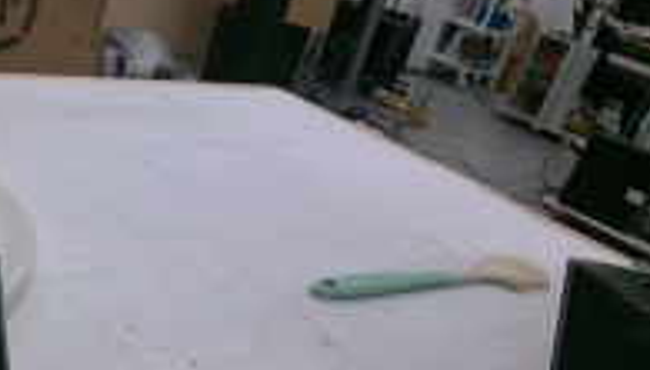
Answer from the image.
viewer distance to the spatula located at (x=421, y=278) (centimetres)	42.1
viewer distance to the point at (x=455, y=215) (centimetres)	58.2
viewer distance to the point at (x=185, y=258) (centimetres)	35.3
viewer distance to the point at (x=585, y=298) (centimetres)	10.3
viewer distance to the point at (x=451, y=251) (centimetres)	50.3
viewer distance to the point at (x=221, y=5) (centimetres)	347.8
